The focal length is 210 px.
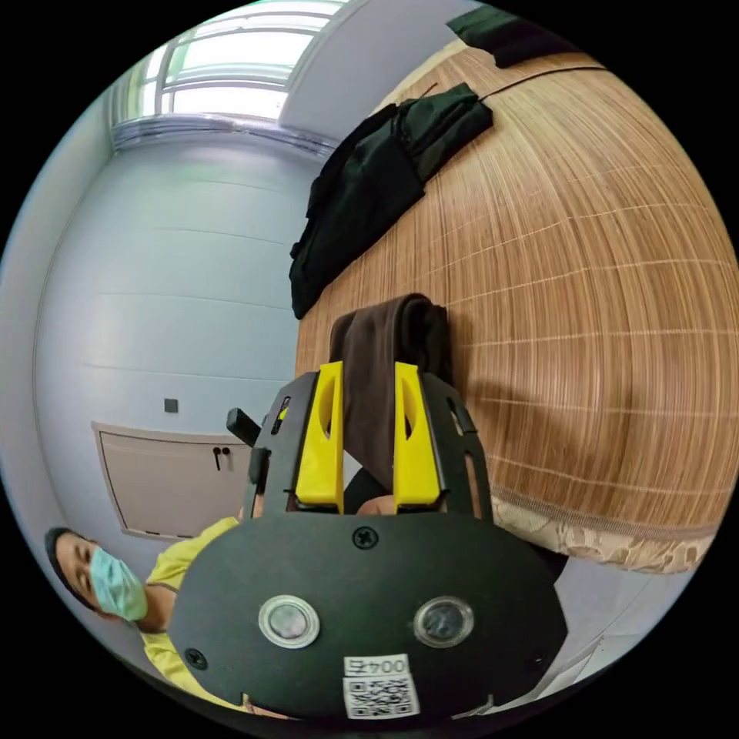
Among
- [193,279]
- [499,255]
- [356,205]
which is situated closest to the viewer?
[499,255]

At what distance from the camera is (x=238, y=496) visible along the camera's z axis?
144.9cm

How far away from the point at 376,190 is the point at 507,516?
0.67 m

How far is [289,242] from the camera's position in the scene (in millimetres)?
1570

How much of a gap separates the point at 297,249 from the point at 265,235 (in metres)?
1.11

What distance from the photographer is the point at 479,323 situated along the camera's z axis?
261 mm

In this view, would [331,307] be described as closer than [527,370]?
No

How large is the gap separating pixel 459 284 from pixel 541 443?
24.3cm

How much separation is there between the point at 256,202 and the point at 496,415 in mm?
2287

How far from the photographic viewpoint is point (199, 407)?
130.2cm

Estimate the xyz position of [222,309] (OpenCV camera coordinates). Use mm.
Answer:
(-1138, -503, 1359)

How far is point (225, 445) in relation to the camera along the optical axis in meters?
1.41

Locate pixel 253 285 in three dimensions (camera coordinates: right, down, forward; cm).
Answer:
(-93.9, -72.0, 146.4)

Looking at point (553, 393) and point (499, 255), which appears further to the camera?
point (499, 255)

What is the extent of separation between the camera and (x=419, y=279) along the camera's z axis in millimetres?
367

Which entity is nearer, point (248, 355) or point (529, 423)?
point (529, 423)

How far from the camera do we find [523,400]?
0.663 feet

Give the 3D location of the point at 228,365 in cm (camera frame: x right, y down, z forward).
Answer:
(-109.0, -7.9, 141.1)

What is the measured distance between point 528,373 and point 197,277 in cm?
198.2

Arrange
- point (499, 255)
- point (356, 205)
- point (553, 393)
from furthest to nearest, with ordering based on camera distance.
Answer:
point (356, 205), point (499, 255), point (553, 393)

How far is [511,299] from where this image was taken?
0.722 feet

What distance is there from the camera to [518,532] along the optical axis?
179mm

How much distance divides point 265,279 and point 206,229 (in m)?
0.72
